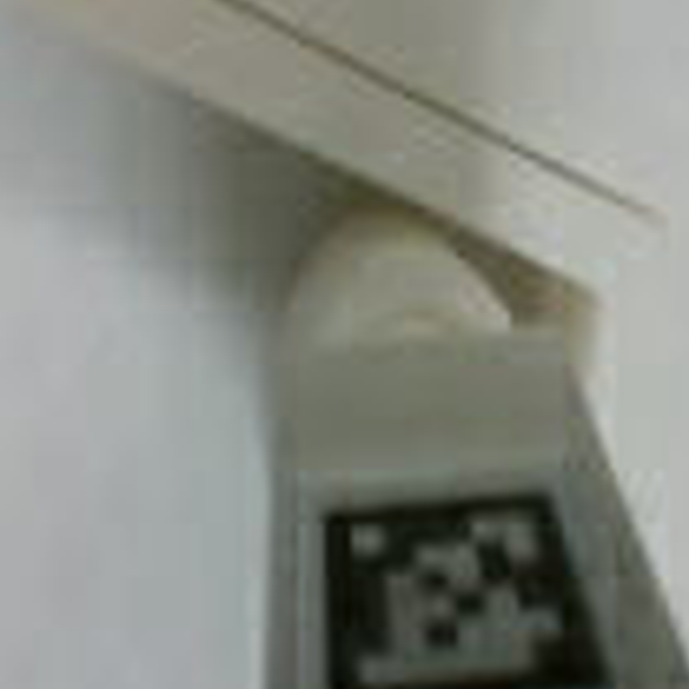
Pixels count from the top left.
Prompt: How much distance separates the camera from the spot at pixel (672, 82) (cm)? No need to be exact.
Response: Maybe 12 cm.

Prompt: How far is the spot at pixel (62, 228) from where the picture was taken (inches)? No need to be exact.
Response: The depth is 6 in.

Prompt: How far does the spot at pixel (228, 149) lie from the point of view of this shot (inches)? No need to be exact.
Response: Approximately 6 in.

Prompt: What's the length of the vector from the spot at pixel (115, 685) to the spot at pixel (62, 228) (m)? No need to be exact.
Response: It's about 0.04 m.

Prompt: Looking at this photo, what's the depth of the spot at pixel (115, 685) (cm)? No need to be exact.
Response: Its depth is about 15 cm.

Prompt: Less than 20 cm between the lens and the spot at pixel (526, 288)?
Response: Yep.

